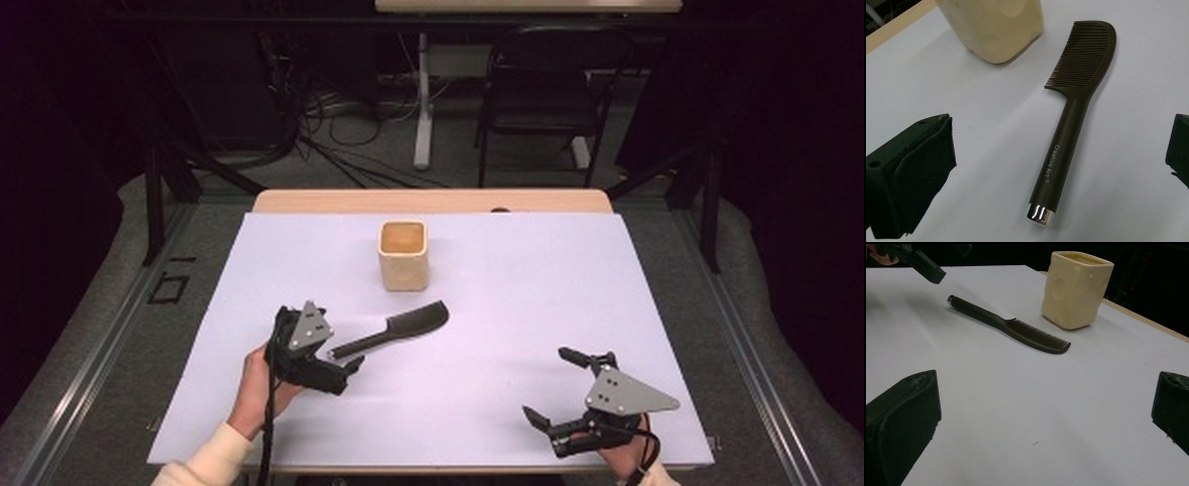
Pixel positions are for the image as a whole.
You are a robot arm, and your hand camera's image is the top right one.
the spot at pixel x=948, y=142 or the comb @ x=1072, y=121 farther away = the comb @ x=1072, y=121
the spot at pixel x=1097, y=49 observed depth = 20.6cm
proximity winner the spot at pixel x=1133, y=83 vs the spot at pixel x=934, y=16 = the spot at pixel x=1133, y=83
the spot at pixel x=1014, y=43 vs the spot at pixel x=973, y=181 depth delta = 4.8cm
the comb @ x=1072, y=121 / the spot at pixel x=1097, y=49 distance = 8.6cm
